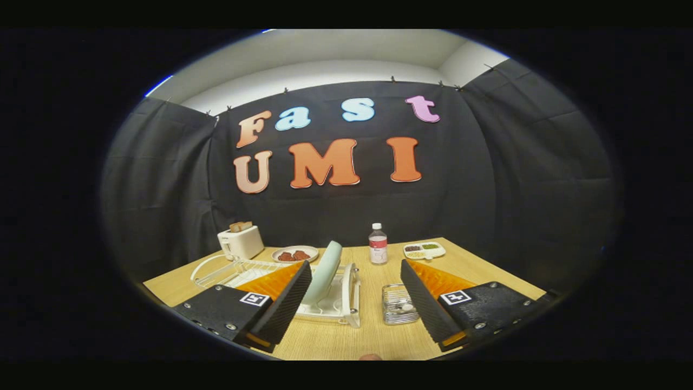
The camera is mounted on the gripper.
Estimate the camera's range to the divided white tray seen at [424, 249]. Answer in millimeters.
620

Is it the case that the white dish rack seen at [337, 303] is closer to the camera than the small bottle seen at [378, 244]?
yes

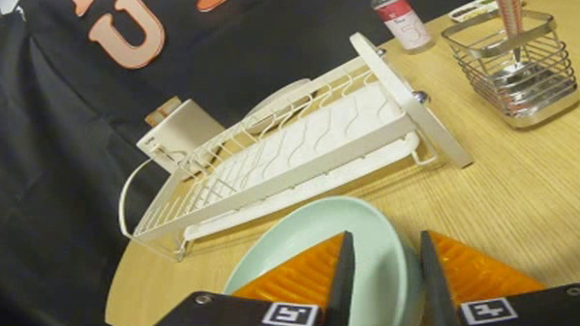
Estimate the camera's range to the point at [577, 160]. Answer in millimeters.
135

Is it the case that the point at [242, 306] is closer to the camera than the point at [165, 1]?
yes

